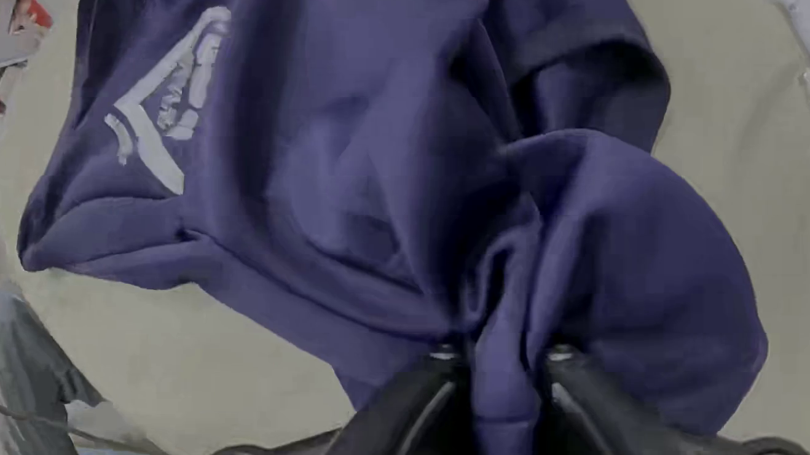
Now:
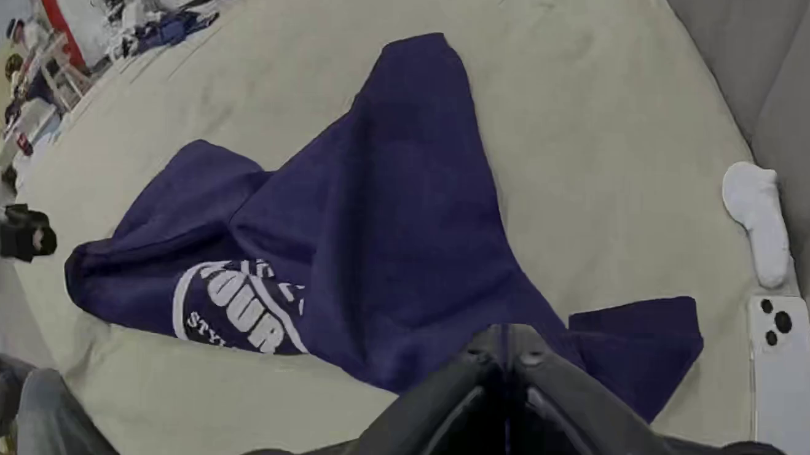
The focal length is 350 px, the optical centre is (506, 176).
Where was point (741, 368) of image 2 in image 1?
[809, 151]
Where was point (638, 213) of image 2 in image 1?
out of view
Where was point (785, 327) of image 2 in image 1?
out of view
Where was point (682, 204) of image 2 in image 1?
out of view
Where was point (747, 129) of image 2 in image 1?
out of view
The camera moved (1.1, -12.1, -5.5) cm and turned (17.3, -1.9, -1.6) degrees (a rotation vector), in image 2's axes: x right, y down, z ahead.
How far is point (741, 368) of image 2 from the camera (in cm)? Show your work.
Same point in image 1: (809, 151)
Lens distortion: too large to triangulate
Depth ≈ 21.4 cm
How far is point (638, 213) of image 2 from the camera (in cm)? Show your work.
Same point in image 1: out of view, so can't triangulate
Depth ≈ 31.6 cm
